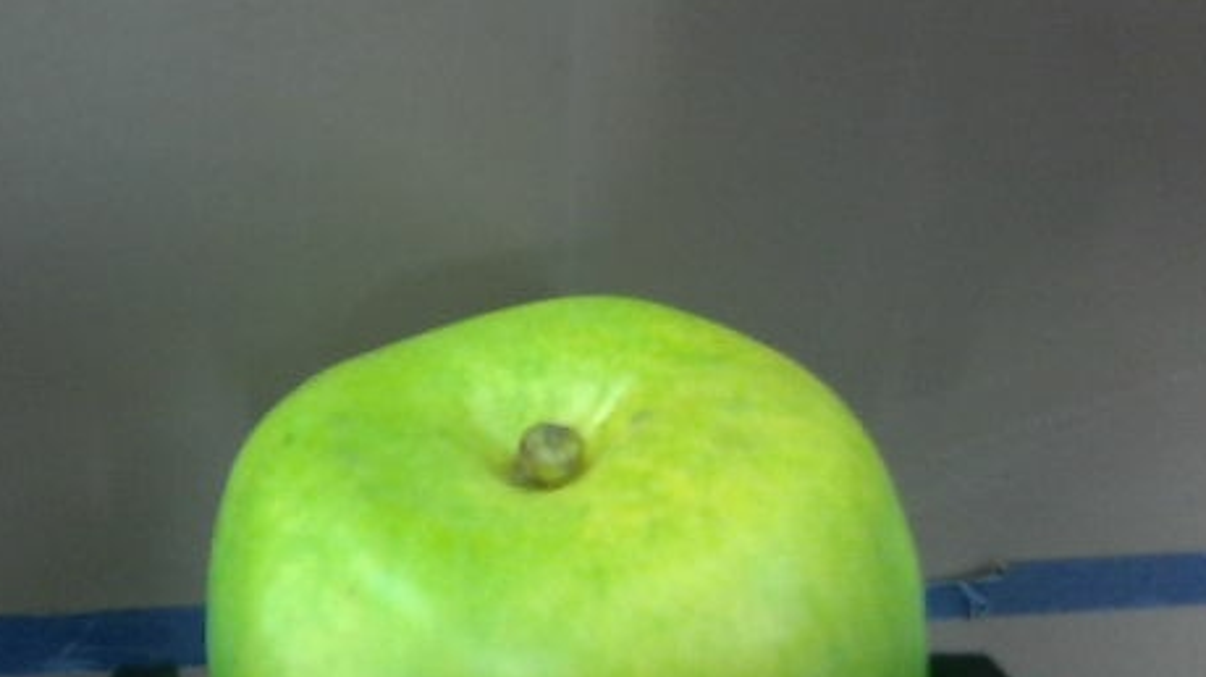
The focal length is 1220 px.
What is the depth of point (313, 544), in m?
0.13
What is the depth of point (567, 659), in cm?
11.6
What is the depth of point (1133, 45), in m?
0.17
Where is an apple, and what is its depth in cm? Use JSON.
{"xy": [567, 578], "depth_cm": 12.0}
